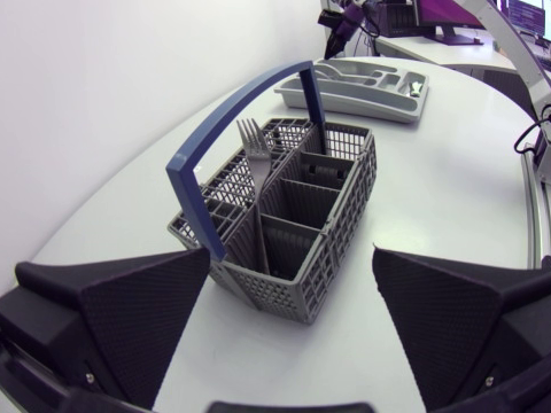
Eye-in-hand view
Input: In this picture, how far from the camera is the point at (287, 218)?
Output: 30.1 cm
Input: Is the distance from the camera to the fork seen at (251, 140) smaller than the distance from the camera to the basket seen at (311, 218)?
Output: yes
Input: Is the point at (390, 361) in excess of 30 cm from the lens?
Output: no
